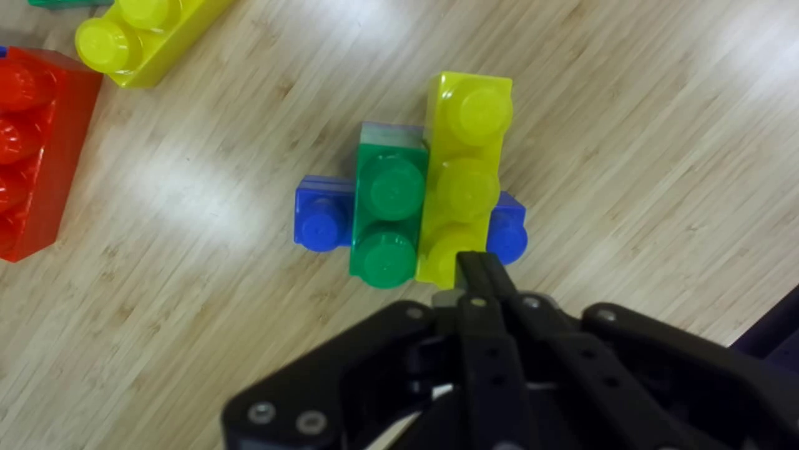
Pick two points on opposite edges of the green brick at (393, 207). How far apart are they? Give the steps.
True size ~ 2.9 cm
Edges: (355, 203), (421, 210)
Apparent size = sqrt((421 - 355)**2 + (210 - 203)**2) = 66 px
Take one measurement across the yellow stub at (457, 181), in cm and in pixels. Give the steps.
True size ~ 3.0 cm
Edges: (427, 178), (499, 186)
Apparent size = sqrt((499 - 427)**2 + (186 - 178)**2) = 72 px
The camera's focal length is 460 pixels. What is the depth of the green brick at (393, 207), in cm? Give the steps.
Distance from the camera = focal length * true size / apparent size = 460 * 2.9 / 66 = 20.2 cm
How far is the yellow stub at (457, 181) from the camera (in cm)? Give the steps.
Distance from the camera = focal length * true size / apparent size = 460 * 3.0 / 72 = 19.2 cm
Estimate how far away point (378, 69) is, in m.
0.295
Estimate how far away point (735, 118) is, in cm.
32.0
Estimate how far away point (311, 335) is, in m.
0.352
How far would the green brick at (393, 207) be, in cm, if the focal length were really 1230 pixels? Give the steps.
Distance from the camera = focal length * true size / apparent size = 1230 * 2.9 / 66 = 54.0 cm
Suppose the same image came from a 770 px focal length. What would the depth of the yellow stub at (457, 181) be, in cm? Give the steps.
Distance from the camera = focal length * true size / apparent size = 770 * 3.0 / 72 = 32.1 cm
